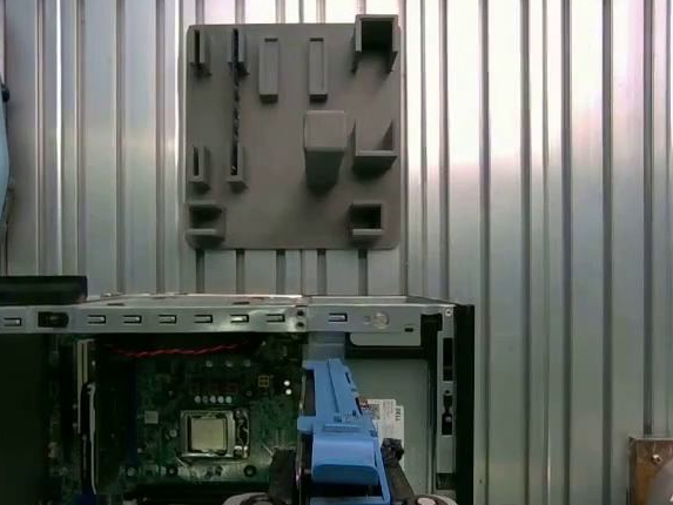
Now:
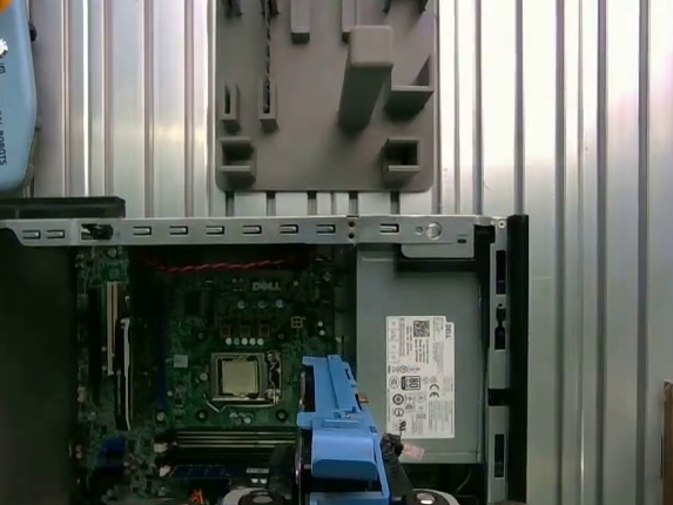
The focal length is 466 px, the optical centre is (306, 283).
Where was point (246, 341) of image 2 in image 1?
[214, 398]
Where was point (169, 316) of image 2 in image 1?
[139, 373]
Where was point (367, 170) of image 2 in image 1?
[333, 230]
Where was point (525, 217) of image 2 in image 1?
[471, 307]
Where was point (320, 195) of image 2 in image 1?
[288, 253]
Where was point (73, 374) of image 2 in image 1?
[44, 430]
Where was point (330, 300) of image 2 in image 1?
[298, 357]
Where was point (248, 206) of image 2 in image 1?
[218, 263]
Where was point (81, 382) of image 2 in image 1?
[53, 438]
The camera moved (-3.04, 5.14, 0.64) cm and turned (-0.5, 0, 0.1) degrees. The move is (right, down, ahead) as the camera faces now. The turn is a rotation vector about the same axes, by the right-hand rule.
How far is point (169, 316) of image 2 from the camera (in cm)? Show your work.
In image 1: (139, 373)
Lens distortion: small
Without the rotation = (139, 373) rotated by (0.5, 0, -0.1) degrees = (139, 369)
Shift in y = 369 - 316 = 53 px
Pixels from centre = 369 - 283 = 86 px
Depth = (focal length * move down - pixels from centre * move ahead) / shift = (466 * 5.14 - 86 * 0.64) / 53 = (2395.24 - 55.04) / 53 = 2340.2 / 53 = 44.2 cm
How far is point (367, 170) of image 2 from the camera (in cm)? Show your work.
In image 1: (333, 230)
Lens distortion: small
Without the rotation = (333, 230) rotated by (0.5, 0, -0.1) degrees = (333, 226)
Shift in y = 226 - 170 = 56 px
Pixels from centre = 226 - 283 = -57 px
Depth = (focal length * move down - pixels from centre * move ahead) / shift = (466 * 5.14 - (-57) * 0.64) / 56 = (2395.24 - (-36.48)) / 56 = 2431.72 / 56 = 43.4 cm
